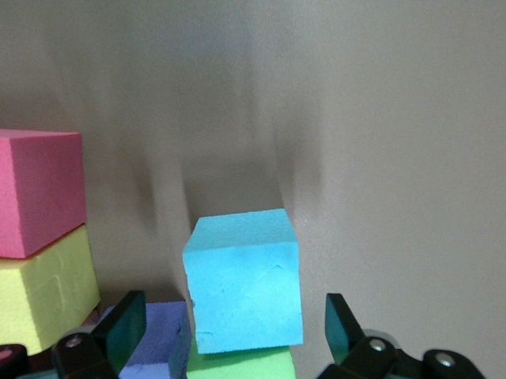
> Taking the top-left corner as the origin, which would have the maximum y pixel coordinate, the light blue block at (241, 256) or the green block at (266, 363)?
The green block.
> If x increases rightward in the image, is the image x of the light blue block at (241, 256) minus the image x of the pink block at (43, 204) negative or positive?
Positive.
> If I tell you to grab whichever is farther left in the image, which do you take, the light blue block at (241, 256) or the pink block at (43, 204)?
The pink block.
